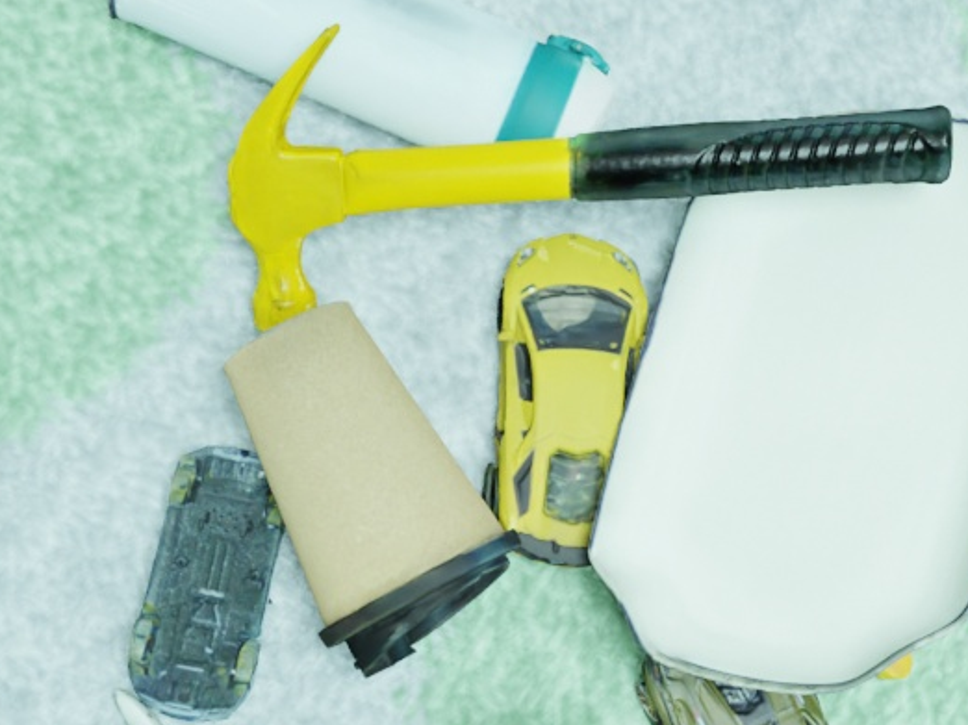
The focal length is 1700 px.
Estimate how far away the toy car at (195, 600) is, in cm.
73.2
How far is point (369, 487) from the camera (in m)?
0.662
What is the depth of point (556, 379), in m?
0.728
